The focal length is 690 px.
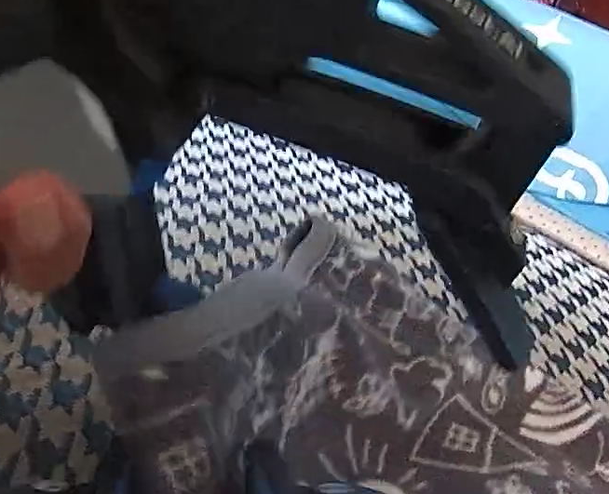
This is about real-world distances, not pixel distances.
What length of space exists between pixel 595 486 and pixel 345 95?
0.185m

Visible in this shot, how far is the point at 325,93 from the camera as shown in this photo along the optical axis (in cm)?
12.8

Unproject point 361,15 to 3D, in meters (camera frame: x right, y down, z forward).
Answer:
(0.010, -0.038, 0.111)

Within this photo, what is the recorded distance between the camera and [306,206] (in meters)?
0.449

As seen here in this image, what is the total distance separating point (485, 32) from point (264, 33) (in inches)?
1.50

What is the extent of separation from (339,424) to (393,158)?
12.2cm

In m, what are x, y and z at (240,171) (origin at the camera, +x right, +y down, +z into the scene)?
(-0.043, -0.052, 0.472)

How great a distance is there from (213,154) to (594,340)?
285 millimetres

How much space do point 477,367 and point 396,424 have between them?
0.051 metres

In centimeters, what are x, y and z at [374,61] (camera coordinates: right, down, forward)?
(1.3, -3.2, 11.7)

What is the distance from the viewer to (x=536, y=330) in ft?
1.262

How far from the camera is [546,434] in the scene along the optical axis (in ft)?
0.817

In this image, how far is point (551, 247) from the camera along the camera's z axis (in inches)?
19.94

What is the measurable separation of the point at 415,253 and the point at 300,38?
0.324m

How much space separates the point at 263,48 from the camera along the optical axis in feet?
0.393

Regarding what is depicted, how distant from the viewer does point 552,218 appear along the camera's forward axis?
0.545 meters

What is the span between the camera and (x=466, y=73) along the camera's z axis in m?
0.119

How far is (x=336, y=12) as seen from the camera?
0.111 meters
